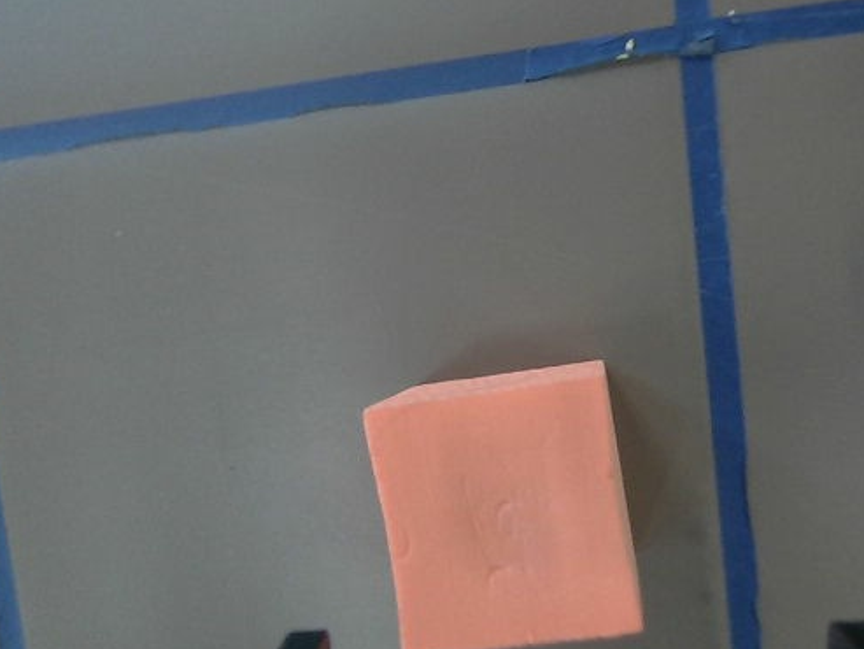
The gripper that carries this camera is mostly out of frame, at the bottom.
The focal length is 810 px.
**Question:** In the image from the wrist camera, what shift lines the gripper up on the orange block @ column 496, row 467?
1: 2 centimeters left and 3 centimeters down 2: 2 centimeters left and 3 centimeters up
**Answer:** 2

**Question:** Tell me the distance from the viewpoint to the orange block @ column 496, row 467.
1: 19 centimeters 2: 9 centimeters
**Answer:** 1

